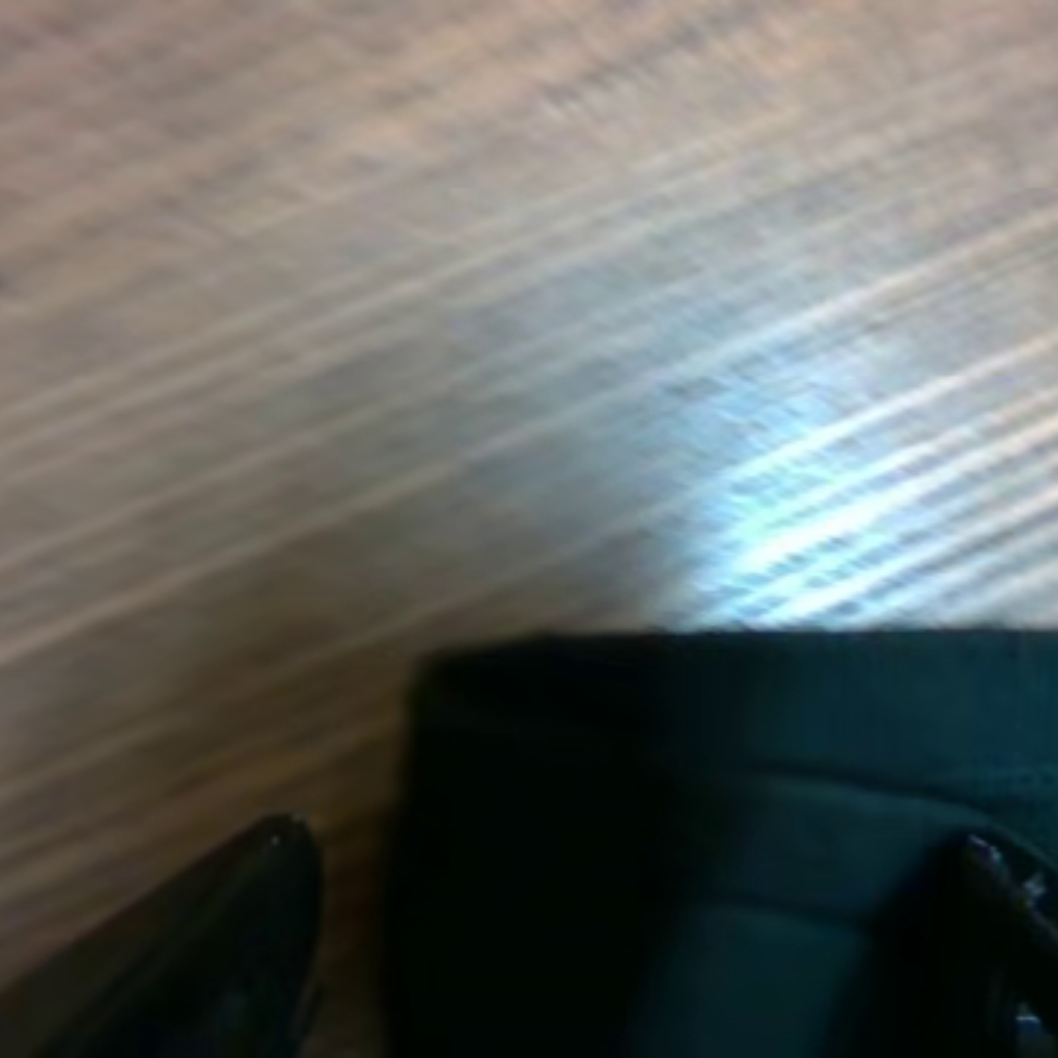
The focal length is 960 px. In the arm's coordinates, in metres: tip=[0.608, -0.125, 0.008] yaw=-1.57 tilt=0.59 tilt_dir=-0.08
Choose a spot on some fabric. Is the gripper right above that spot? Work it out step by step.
Fabric: pixel (692, 794)
Spot straight below the gripper: (630, 856)
Error right in the picture ≈ 0.007 m
Error up in the picture ≈ 0.007 m
Picture right, in the arm's axes = (cos(yaw), sin(yaw)) = (cos(-1.57), sin(-1.57)) = (0.001, -1.000)
Picture up, in the arm's axes = (-sin(yaw), cos(yaw)) = (1.000, 0.001)
Move = error right · picture right + error up · picture up = 0.007 · (0.001, -1.000) + 0.007 · (1.000, 0.001) = (0.007, -0.007) m
Target = tip + move = (0.608, -0.125) + (0.007, -0.007) = (0.615, -0.132) m
Length of the move = √(0.007² + (-0.007)²) = 0.010 m
Lined up (within 0.02 m)? 0.010 < 0.02, so yes
